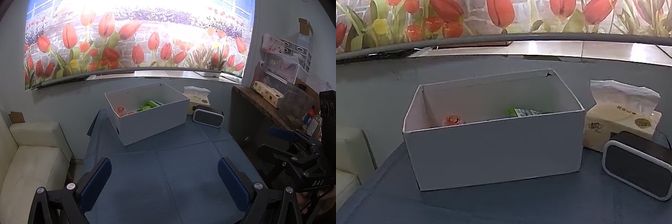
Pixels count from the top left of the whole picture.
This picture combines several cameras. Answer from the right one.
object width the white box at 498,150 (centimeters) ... 28.3
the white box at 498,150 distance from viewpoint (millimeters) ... 458
